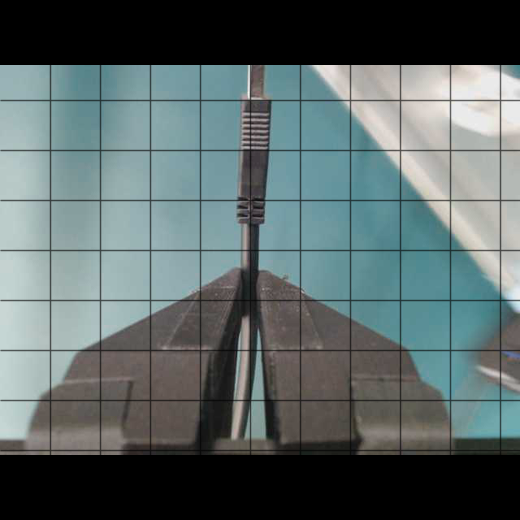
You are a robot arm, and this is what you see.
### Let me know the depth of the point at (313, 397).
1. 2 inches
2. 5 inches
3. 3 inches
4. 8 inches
3

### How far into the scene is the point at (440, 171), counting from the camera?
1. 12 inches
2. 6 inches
1

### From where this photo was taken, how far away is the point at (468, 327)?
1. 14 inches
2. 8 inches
1

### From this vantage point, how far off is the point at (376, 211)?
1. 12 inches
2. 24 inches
1

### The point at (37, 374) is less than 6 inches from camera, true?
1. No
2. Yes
1

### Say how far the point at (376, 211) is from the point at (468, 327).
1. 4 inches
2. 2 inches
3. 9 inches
1

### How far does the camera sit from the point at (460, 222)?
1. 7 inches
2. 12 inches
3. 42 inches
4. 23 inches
2

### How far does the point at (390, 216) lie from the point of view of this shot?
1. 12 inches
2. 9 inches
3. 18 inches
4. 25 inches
1

